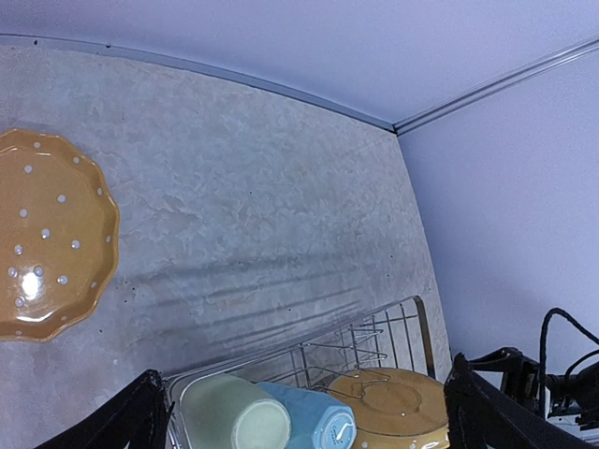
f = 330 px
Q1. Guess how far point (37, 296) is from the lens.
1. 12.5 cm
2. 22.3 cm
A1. 2

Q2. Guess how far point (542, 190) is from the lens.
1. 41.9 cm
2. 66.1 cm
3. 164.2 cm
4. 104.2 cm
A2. 2

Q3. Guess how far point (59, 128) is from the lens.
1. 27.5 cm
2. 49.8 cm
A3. 1

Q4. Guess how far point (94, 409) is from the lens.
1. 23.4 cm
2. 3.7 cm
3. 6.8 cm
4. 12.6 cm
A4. 1

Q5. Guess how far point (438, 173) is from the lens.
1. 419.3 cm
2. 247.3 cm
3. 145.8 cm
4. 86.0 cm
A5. 4

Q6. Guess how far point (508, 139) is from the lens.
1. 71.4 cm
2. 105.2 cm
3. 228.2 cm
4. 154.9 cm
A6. 1

